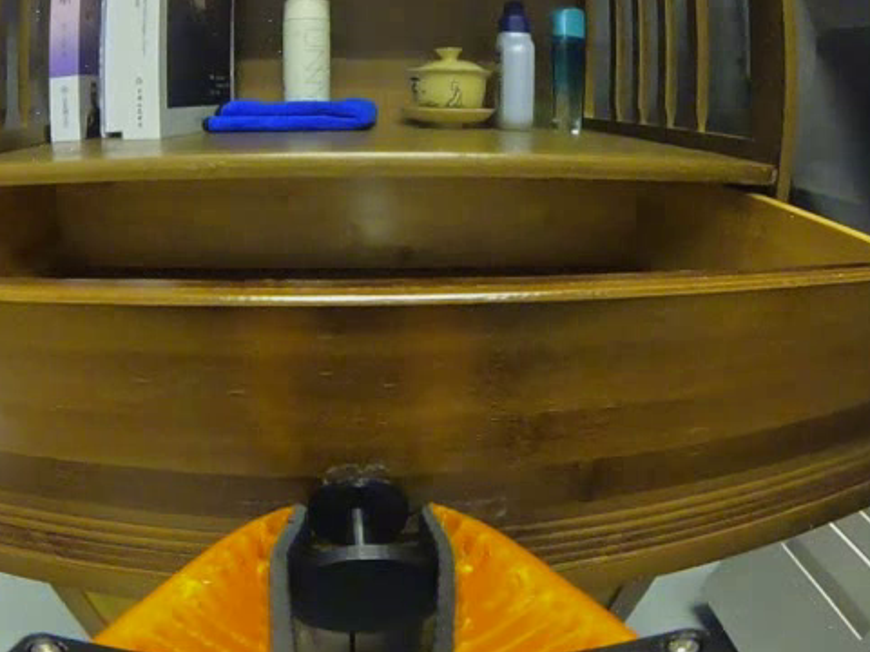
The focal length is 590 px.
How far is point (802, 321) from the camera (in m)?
0.144
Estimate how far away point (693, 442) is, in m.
0.155
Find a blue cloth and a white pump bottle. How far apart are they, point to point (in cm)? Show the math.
Blue cloth: pixel (318, 115), depth ≈ 48.3 cm
White pump bottle: pixel (301, 9), depth ≈ 49.1 cm
Difference in the image plane ≈ 12.2 cm
Depth difference = 49.1 - 48.3 = 0.8 cm
Distance = √(difference in the image plane² + depth difference²) = √(12.2² + 0.8²) = 12.2 cm
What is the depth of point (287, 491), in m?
0.154
